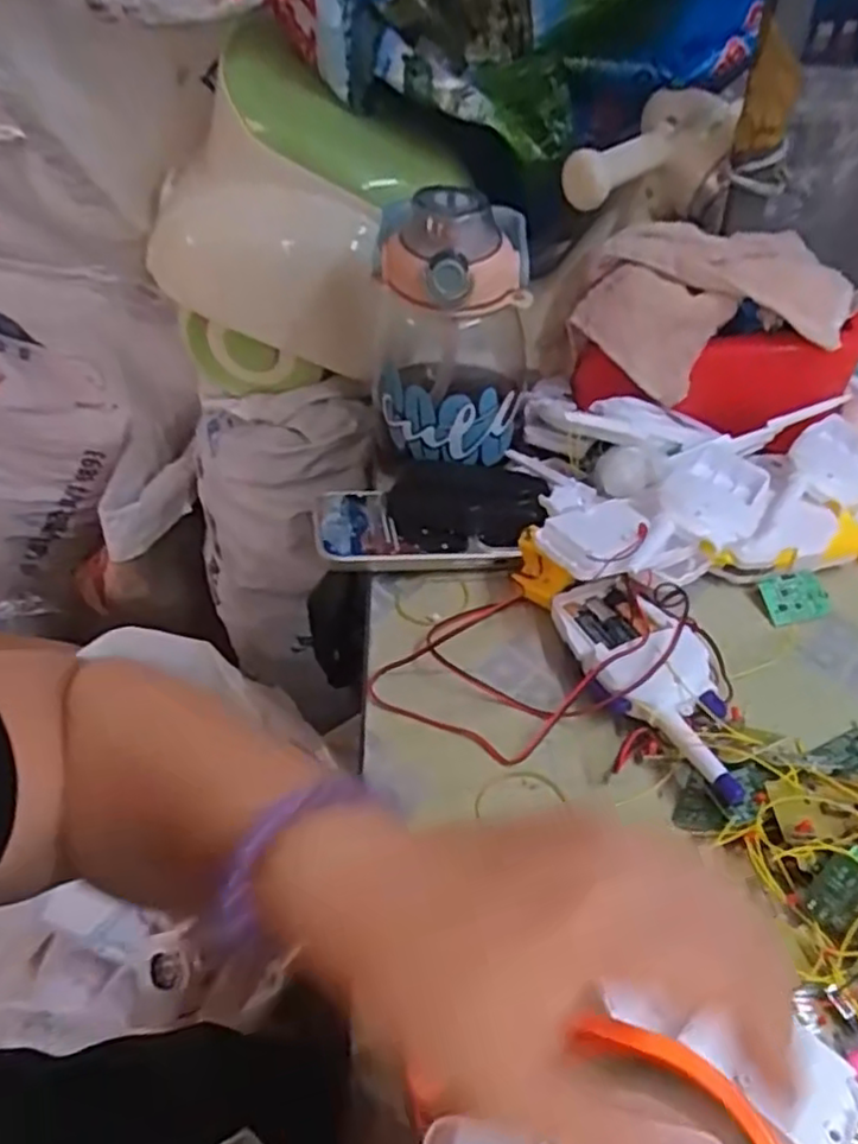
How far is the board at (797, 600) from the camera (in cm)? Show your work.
Opposite edges: (757, 600), (830, 600)
Actual size ≈ 4.7 cm
Size in pixels = 830 − 757 = 73 px
Focal length ≈ 790 px
Distance from the camera = focal length × actual size / size in pixels = 790 × 4.7 / 73 = 50.9 cm
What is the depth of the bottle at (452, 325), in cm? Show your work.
Opposite edges: (454, 186), (451, 465)
Actual size ≈ 19.2 cm
Size in pixels = √((454 − 451)² + (465 − 186)²) = 279 px
Distance from the camera = focal length × actual size / size in pixels = 790 × 19.2 / 279 = 54.4 cm
